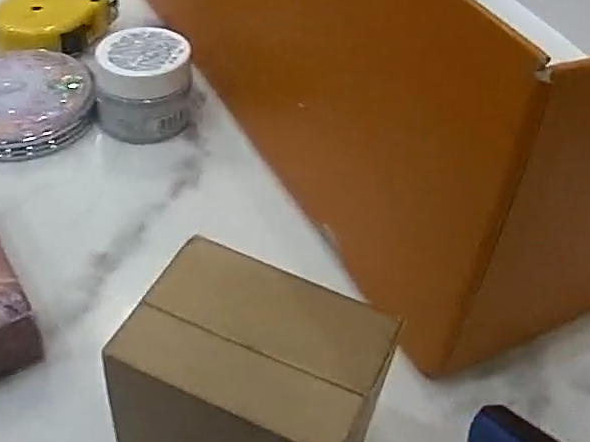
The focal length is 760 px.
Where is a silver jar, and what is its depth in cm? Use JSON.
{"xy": [142, 86], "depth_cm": 29.4}
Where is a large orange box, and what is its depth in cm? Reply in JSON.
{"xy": [443, 81], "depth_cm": 18.1}
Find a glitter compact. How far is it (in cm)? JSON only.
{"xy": [23, 105], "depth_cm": 31.2}
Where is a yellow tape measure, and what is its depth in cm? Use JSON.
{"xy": [48, 21], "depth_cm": 34.9}
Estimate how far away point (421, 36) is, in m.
0.183
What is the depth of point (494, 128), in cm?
16.7
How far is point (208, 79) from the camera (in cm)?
34.6
